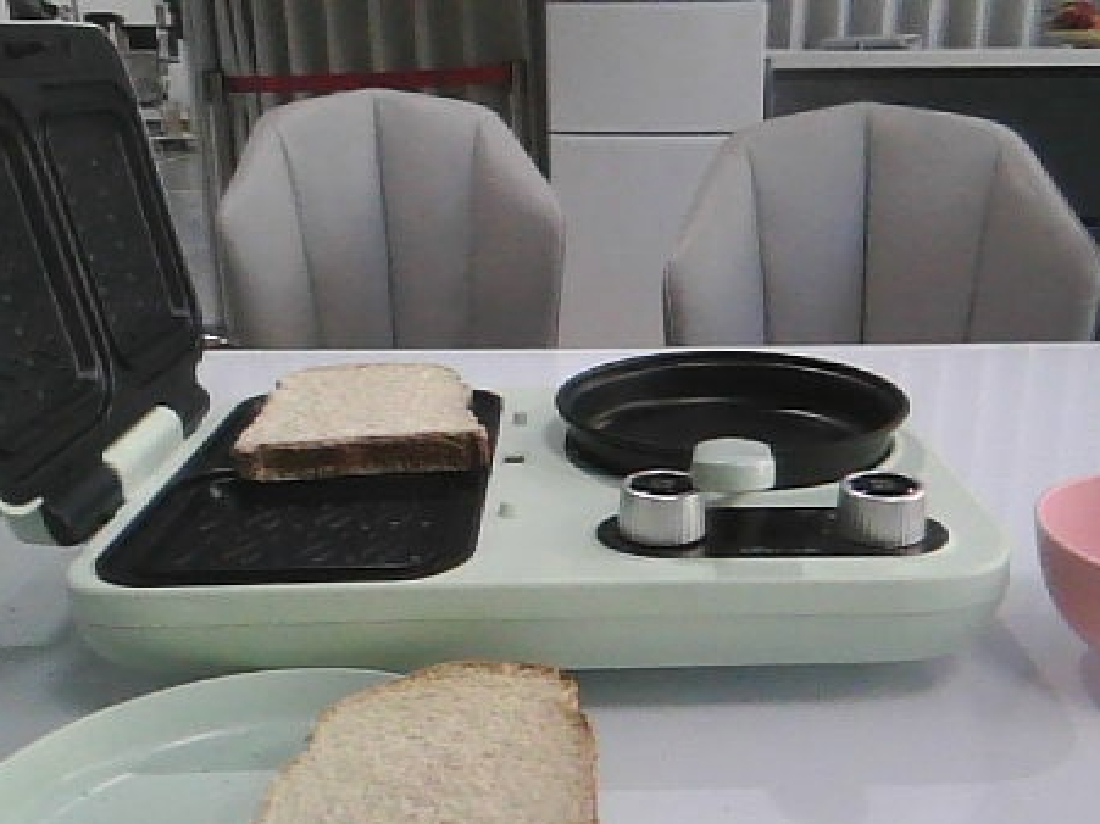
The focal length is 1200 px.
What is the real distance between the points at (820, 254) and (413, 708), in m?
1.128
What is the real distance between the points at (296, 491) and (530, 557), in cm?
13.3
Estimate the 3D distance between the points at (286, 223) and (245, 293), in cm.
12.6
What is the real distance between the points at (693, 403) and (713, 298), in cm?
73.8
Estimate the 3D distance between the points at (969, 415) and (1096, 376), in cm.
16.8
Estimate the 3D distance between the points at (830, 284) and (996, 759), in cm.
106.7
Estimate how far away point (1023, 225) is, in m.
1.336
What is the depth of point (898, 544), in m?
0.445
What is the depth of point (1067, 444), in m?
0.760
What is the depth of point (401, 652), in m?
0.432
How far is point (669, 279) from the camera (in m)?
1.324
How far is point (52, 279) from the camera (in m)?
0.489
